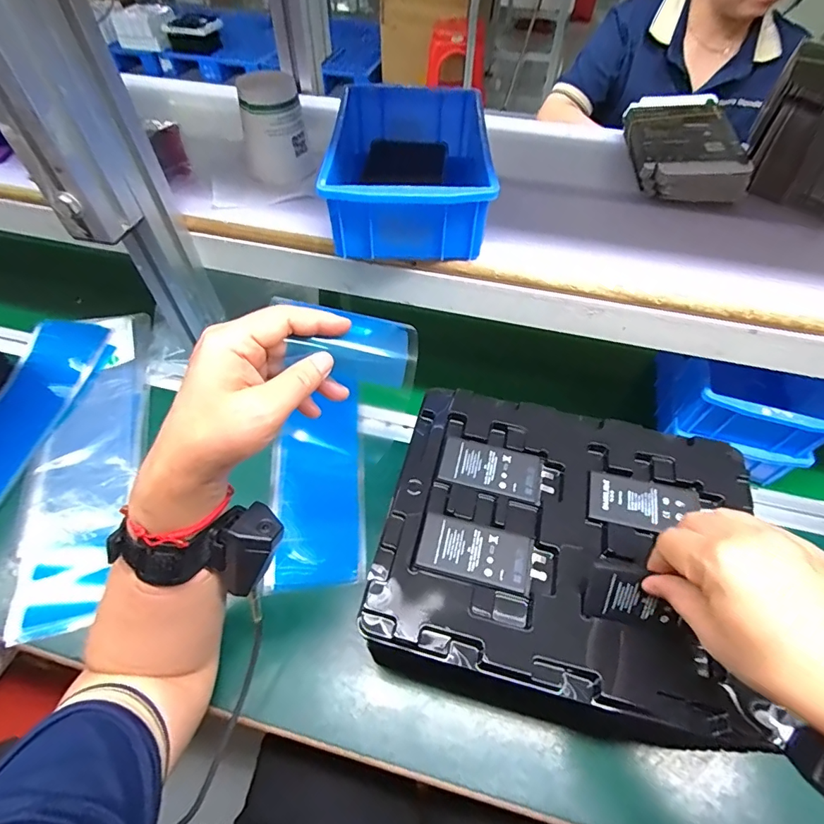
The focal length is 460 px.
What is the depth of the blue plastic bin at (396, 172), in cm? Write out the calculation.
Opposite edges: (316, 184), (499, 184)
Real size: about 16.5 cm
Apparent size = 499 - 316 = 183 px
Distance from the camera = focal length * real size / apparent size = 460 * 16.5 / 183 = 41.5 cm
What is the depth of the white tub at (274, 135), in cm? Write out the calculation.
Opposite edges: (260, 70), (285, 187)
Real size: about 11.5 cm
Apparent size = sqrt((285 - 260)^2 + (187 - 70)^2) = 120 px
Distance from the camera = focal length * real size / apparent size = 460 * 11.5 / 120 = 44.1 cm
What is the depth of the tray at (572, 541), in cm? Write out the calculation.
Opposite edges: (357, 627), (791, 719)
Real size: about 33.8 cm
Apparent size = sqrt((791 - 357)^2 + (719 - 627)^2) = 444 px
Distance from the camera = focal length * real size / apparent size = 460 * 33.8 / 444 = 35.0 cm
